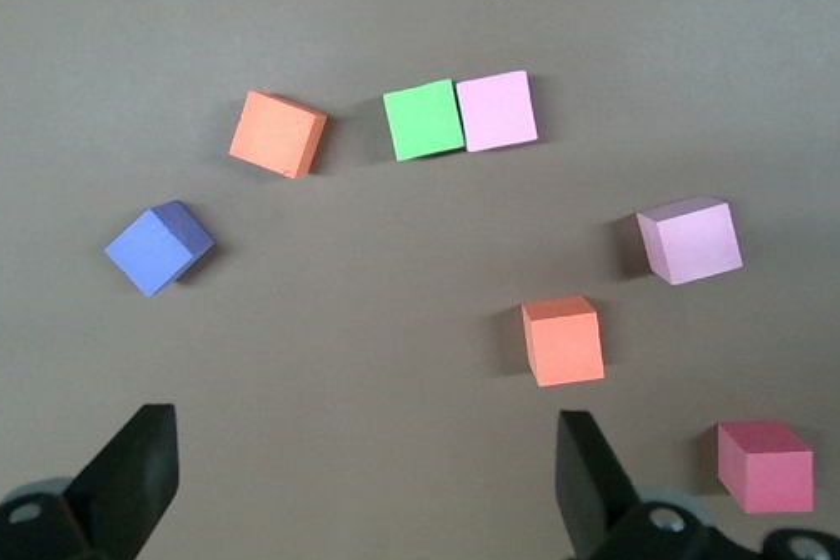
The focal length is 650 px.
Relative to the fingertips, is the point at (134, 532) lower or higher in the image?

In the image, the point at (134, 532) appears lower than the fingertips.

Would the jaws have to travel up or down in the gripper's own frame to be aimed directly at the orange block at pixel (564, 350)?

Go down.

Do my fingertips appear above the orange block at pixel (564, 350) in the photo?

No.

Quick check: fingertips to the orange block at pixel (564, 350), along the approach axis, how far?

About 40.8 centimetres, forward only.

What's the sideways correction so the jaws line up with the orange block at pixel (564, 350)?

Estimate: 14.9 centimetres to the right.

